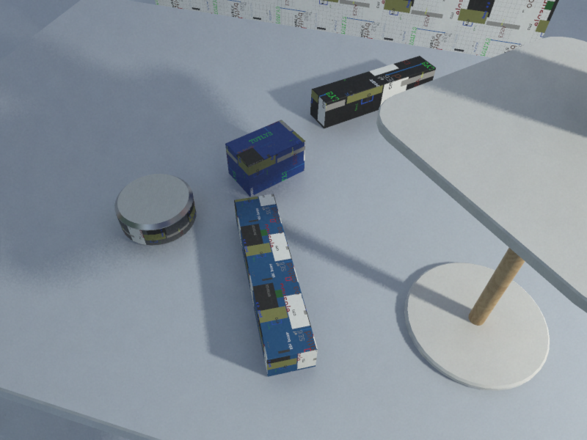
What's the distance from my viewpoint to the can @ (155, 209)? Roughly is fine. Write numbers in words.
fifty-one centimetres
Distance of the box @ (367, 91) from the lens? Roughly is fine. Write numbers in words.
sixty-five centimetres
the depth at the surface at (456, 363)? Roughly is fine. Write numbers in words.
forty-three centimetres
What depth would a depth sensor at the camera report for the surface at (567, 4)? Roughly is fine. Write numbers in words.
two hundred forty-seven centimetres
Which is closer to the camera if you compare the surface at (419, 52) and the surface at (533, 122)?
the surface at (533, 122)
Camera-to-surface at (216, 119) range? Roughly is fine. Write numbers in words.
sixty-seven centimetres
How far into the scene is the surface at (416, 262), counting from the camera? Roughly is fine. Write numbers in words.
fifty-one centimetres
